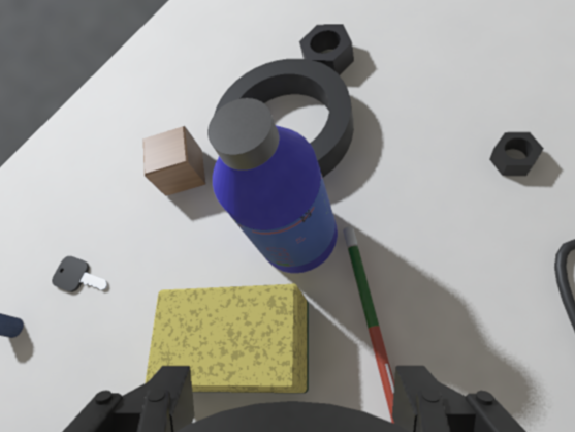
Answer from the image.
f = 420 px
the sponge at column 234, row 337 camera range - 24 cm
the pen at column 371, row 317 depth (from camera) - 26 cm
the nut at column 520, row 145 camera depth - 28 cm
